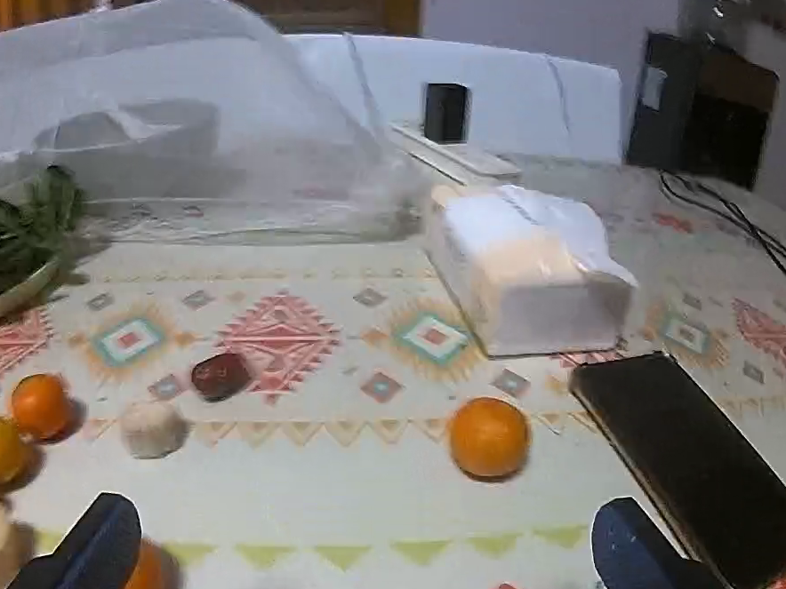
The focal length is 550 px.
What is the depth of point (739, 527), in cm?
19.0
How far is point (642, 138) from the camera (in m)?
1.306
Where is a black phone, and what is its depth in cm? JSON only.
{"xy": [722, 499], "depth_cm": 20.3}
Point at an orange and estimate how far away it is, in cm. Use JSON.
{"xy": [490, 435], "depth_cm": 21.9}
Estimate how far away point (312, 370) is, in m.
0.291
